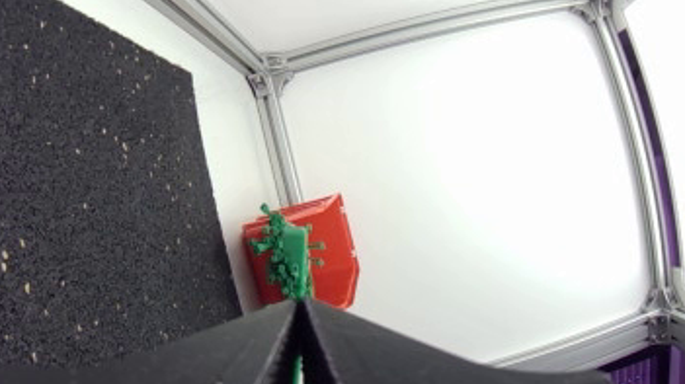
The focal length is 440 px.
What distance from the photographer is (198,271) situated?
1.351 ft

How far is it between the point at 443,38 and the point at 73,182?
0.780m

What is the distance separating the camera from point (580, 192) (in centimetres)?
82.8

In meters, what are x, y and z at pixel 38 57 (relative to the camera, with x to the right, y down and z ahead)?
(-0.202, -0.091, 0.236)

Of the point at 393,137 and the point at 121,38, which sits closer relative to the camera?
the point at 121,38

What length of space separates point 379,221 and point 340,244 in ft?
0.507

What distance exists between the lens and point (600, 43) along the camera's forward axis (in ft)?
2.671

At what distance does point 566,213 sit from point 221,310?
71.2 cm

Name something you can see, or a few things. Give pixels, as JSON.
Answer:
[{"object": "red box", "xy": [317, 254]}]

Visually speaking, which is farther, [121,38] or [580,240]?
[580,240]

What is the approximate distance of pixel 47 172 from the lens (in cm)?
23.1

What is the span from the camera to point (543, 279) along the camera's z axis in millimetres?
837

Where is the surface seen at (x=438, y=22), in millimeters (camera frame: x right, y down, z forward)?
(197, -338, 830)

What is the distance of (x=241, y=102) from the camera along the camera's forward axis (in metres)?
0.756

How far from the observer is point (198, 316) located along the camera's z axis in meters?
0.386

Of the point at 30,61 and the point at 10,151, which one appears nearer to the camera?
the point at 10,151

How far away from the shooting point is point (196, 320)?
0.382 metres

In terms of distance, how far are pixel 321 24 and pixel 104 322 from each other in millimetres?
671
